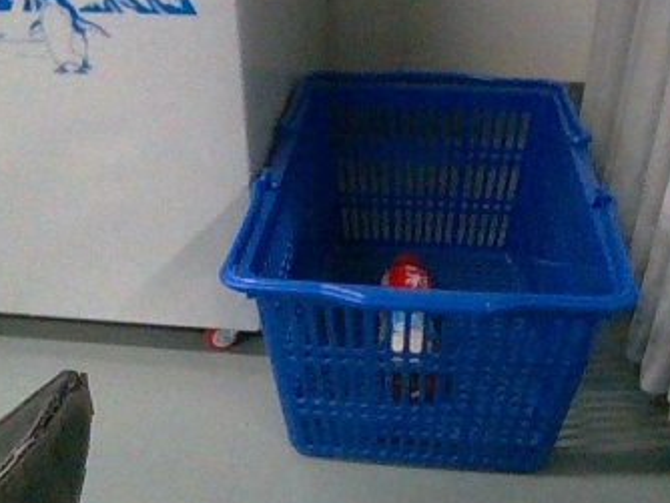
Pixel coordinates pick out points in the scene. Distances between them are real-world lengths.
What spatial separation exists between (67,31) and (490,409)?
52.6 cm

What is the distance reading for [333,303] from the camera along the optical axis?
2.226 feet

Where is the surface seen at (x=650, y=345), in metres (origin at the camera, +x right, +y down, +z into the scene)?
(0.333, 0.099, 0.839)

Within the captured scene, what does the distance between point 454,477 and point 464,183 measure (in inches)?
15.78

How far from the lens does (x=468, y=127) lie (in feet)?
3.30

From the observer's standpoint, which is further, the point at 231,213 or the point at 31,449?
the point at 231,213

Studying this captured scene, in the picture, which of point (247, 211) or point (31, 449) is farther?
point (247, 211)

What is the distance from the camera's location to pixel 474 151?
1.02m

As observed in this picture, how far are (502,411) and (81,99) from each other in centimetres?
49.8

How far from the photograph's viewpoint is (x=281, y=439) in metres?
0.85

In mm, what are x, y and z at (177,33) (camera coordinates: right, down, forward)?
(-141, -197, 714)

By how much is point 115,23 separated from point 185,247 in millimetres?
245

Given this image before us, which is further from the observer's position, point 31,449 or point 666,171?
point 666,171

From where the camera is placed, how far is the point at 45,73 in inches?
29.31

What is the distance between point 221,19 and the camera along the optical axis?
0.70 metres

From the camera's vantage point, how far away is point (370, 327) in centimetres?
71.5

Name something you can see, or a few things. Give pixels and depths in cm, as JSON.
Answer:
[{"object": "basket", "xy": [307, 297], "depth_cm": 67.2}]

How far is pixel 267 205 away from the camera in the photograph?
75.8 centimetres
